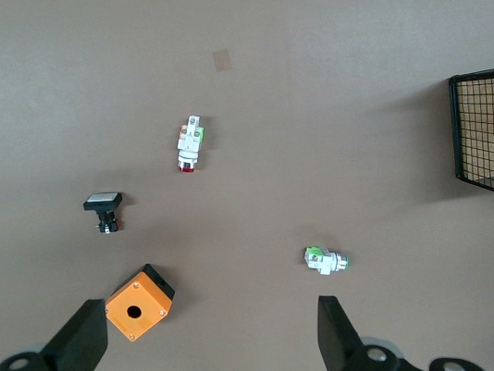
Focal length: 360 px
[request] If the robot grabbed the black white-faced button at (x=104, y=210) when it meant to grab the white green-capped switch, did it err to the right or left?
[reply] left
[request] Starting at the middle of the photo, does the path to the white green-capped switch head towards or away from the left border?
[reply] away from
